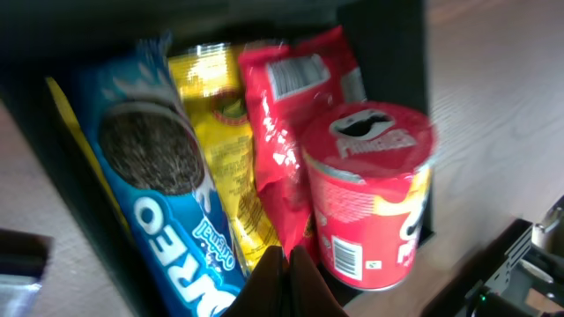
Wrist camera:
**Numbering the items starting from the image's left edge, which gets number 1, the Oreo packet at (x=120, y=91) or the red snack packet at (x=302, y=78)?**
the Oreo packet

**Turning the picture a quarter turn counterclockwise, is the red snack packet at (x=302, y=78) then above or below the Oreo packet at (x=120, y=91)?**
above

